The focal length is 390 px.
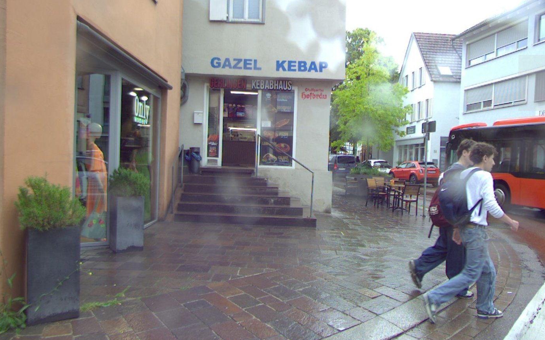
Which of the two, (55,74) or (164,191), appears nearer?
(55,74)

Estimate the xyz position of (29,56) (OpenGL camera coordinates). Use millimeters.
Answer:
(-2251, 1010, -3591)

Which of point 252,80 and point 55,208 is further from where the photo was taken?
point 252,80

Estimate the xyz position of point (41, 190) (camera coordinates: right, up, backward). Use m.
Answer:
(-2.03, -0.17, -3.40)

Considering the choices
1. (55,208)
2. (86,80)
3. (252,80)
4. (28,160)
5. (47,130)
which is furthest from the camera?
(252,80)

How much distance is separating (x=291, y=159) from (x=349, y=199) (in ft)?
12.9

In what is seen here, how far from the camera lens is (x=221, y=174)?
9309 mm

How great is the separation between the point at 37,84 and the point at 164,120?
4.48 m

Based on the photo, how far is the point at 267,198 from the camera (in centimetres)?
873

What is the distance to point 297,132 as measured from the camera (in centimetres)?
1044

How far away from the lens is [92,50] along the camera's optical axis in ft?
17.2

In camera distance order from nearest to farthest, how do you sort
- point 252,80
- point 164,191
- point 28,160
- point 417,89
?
point 28,160 → point 164,191 → point 252,80 → point 417,89

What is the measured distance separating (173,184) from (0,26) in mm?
6051

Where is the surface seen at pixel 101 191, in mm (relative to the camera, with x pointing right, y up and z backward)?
(-2658, -324, -6043)

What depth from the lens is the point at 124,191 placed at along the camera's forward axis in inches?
223

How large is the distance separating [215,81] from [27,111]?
7.07m

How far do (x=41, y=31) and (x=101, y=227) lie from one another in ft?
9.86

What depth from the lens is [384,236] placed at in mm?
7316

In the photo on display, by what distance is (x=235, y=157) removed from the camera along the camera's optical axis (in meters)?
14.2

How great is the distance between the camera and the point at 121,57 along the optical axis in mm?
5962

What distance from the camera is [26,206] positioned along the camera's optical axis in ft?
10.8

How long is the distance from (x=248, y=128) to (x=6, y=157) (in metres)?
11.4

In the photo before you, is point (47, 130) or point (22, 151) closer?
point (22, 151)
